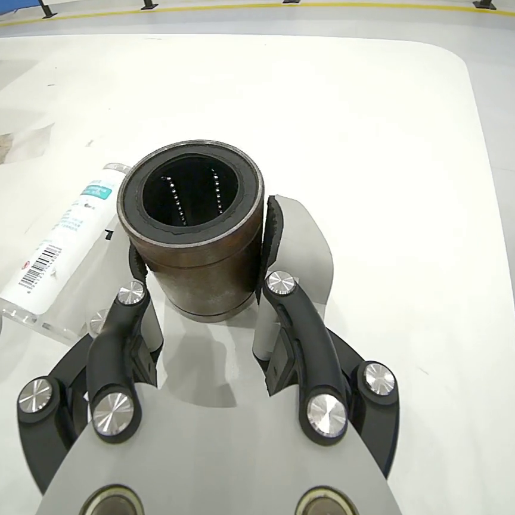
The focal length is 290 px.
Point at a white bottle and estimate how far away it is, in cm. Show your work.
Position in the image: (45, 274)
Endpoints: (13, 319), (119, 163)
Span in pixels = sqrt((119 - 13)**2 + (319 - 163)**2) = 189 px
Real span ~ 9.0 cm
Distance from the camera = focal length * real span / span in pixels = 290 * 9.0 / 189 = 13.8 cm
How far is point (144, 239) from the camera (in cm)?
8.7
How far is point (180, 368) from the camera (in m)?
0.130
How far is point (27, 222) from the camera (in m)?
0.199
